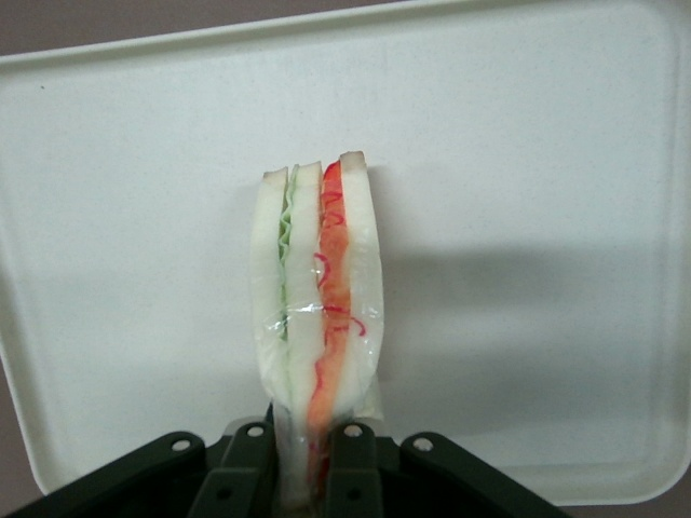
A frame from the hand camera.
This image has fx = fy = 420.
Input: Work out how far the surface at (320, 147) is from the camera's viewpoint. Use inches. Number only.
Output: 8.4
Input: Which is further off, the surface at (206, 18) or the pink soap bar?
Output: Can't see any pink soap bar
